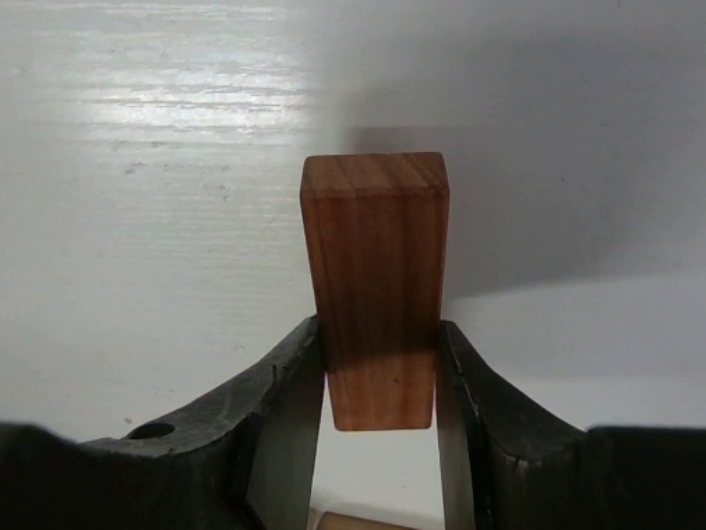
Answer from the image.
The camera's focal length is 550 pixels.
Estimate how far the surface at (669, 78) lies from the block at (374, 276) in the physical scene. Around 3.1 inches.
between the block at (374, 276) and the surface at (639, 374) which is further from camera Farther: the surface at (639, 374)
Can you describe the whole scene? Two dark gripper fingers come in from the bottom of the picture and hold a smooth reddish-brown wooden block between them. The surface behind is whitish, with a bright glare at the upper left and a soft shadow to the right of the block. Part of another brownish object shows at the bottom edge.
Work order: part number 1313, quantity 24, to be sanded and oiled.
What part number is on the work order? Part number 1313
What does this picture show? A dark gripper is holding a reddish-brown wooden block over a pale surface.
